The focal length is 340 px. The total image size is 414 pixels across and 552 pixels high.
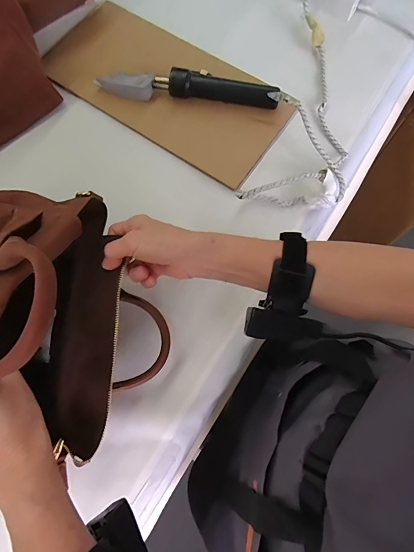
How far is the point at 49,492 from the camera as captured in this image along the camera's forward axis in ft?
0.77

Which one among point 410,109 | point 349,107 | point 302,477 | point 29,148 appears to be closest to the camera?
point 302,477

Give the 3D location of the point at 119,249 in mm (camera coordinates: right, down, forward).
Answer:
(-87, -26, 336)

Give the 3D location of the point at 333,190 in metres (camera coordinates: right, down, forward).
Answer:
(0.171, -0.114, 0.456)

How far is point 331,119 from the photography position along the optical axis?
62.8cm

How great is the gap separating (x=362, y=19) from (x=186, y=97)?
1.129 ft

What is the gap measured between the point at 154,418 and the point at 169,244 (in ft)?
0.68

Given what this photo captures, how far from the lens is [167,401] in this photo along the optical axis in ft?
1.30

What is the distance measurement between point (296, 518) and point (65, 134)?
0.57 m

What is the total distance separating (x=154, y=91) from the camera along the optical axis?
1.701ft

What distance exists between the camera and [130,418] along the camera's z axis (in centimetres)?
38.5

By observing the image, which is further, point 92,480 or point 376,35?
point 376,35

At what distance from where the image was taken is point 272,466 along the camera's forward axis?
32.9 centimetres

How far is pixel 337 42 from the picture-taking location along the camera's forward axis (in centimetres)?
57.5

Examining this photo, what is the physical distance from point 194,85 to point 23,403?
1.528ft

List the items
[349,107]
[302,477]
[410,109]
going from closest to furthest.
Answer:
[302,477] → [349,107] → [410,109]

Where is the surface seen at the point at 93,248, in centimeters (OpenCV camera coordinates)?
(-12.3, -2.9, 36.6)

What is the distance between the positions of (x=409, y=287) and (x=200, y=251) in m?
0.18

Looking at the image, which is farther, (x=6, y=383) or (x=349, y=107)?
(x=349, y=107)

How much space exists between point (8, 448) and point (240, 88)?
20.01 inches

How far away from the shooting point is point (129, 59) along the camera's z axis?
0.55 metres

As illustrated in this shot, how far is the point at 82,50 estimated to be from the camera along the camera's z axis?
1.791ft

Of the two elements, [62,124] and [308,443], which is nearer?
[308,443]
